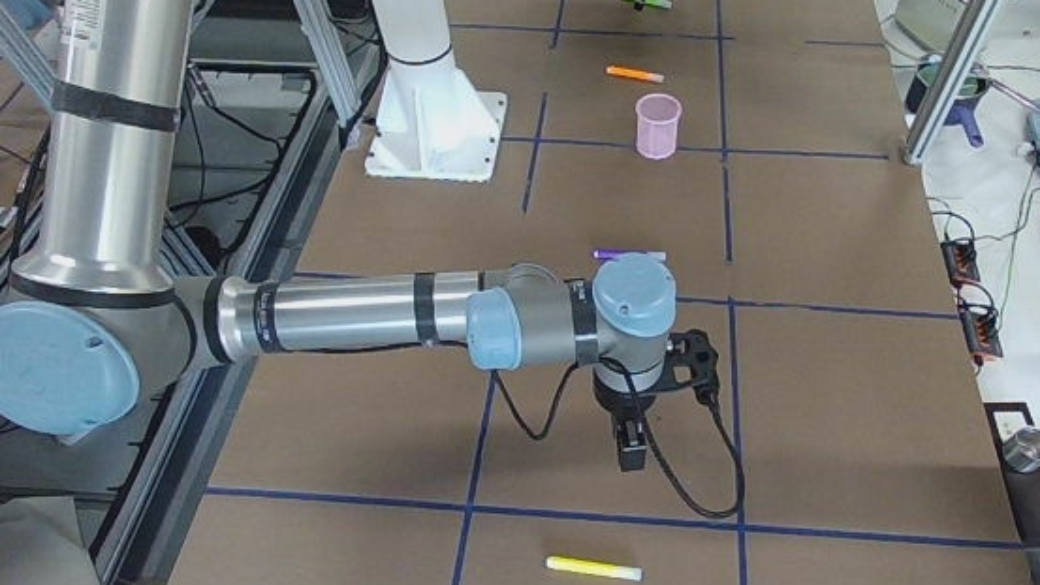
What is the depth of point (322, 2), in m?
1.249
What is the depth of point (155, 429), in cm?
188.1
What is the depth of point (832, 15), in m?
1.770
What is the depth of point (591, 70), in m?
1.628
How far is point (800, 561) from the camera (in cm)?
98.3
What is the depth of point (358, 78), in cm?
139.1
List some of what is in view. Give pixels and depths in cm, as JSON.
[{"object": "orange highlighter pen", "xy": [614, 70], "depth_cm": 161.2}, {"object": "yellow highlighter pen", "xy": [565, 565], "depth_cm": 97.0}, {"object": "pink mesh pen holder", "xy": [657, 128], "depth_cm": 141.7}, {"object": "steel cup", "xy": [1029, 448], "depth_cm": 110.0}, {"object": "blue pot with lid", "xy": [975, 85], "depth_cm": 163.4}, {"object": "orange black power strip", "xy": [980, 324], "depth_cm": 129.4}]
